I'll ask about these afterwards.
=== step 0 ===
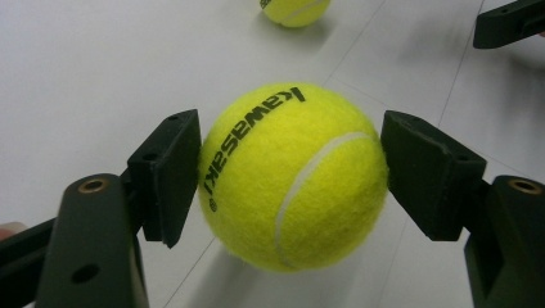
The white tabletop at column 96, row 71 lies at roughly 20 centimeters from the camera.
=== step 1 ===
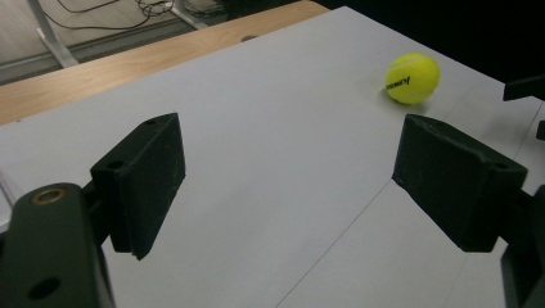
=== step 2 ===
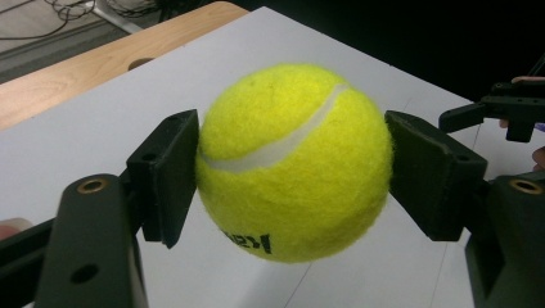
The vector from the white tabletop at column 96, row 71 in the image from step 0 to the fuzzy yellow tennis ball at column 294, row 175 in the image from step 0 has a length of 20 centimeters.
